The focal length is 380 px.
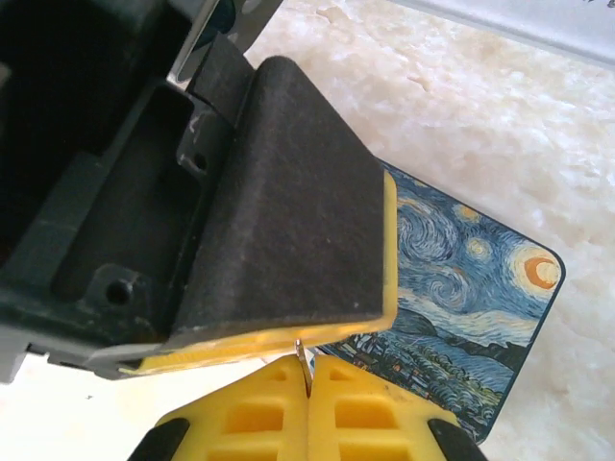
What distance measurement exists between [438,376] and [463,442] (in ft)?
0.509

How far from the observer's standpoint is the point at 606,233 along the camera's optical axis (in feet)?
1.021

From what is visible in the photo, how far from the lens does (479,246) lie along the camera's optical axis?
0.231 m

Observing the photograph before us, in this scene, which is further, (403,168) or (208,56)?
(403,168)

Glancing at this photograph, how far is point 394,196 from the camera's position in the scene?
0.087 m

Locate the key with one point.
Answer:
[300,349]

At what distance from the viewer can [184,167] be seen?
0.201ft

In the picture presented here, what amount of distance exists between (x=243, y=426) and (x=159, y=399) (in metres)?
0.235

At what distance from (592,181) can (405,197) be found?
0.210m

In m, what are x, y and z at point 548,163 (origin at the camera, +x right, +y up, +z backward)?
(0.222, 0.066, -0.346)

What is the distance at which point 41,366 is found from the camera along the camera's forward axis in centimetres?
28.6

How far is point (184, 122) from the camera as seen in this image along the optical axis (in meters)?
0.067

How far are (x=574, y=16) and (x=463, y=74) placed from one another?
141 mm

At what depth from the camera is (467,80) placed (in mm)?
400

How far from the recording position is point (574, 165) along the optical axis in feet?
1.127

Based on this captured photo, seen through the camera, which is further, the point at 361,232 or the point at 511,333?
the point at 511,333

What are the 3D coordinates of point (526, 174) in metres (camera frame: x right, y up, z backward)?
(0.199, 0.055, -0.342)

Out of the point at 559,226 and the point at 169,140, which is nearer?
the point at 169,140
